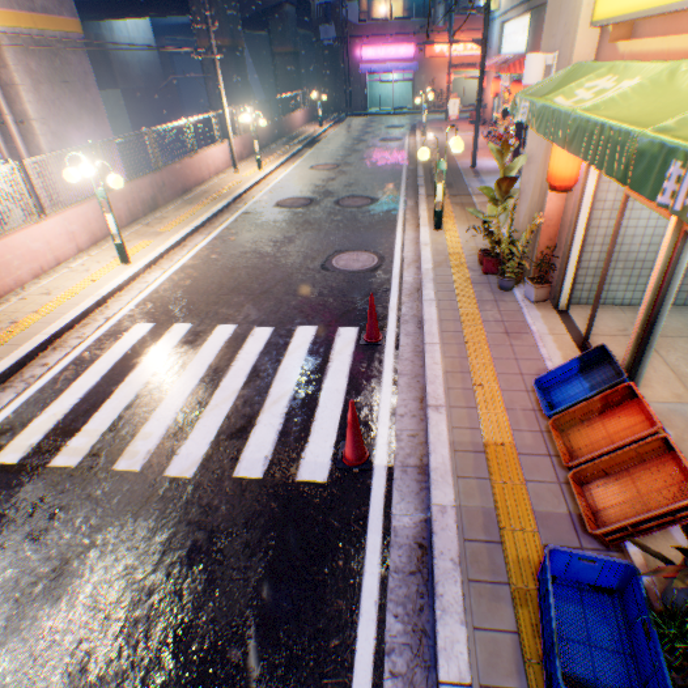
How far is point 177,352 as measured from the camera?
22.8ft

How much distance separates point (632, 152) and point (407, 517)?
11.8 ft

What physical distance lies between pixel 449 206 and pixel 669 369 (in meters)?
8.03

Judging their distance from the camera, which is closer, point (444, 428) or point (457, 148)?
point (444, 428)

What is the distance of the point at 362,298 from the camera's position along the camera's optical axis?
8.07 m

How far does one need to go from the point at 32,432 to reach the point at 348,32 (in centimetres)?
4016

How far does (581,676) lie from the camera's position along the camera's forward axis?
2.91 metres

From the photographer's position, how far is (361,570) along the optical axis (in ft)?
12.7

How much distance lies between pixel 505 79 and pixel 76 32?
66.4ft

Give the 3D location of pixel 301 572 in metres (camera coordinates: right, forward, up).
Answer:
(-0.37, 3.89, -2.03)

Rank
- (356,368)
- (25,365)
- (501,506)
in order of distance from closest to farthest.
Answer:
(501,506), (356,368), (25,365)

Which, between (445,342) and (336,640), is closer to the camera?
(336,640)

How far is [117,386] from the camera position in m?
6.33

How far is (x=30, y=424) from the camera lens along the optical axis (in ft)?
19.0

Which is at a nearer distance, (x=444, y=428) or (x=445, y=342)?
(x=444, y=428)

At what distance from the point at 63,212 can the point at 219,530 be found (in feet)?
30.1

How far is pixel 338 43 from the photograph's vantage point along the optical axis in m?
34.9

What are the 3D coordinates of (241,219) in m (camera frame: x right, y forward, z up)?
(-3.13, 12.82, 3.87)

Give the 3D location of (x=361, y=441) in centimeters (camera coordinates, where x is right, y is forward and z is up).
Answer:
(21, 473, -107)

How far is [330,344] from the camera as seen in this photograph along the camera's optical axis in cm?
685

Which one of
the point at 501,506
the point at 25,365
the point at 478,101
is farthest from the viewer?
the point at 478,101

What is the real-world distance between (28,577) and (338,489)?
9.56ft

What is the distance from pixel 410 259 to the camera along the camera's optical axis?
946cm
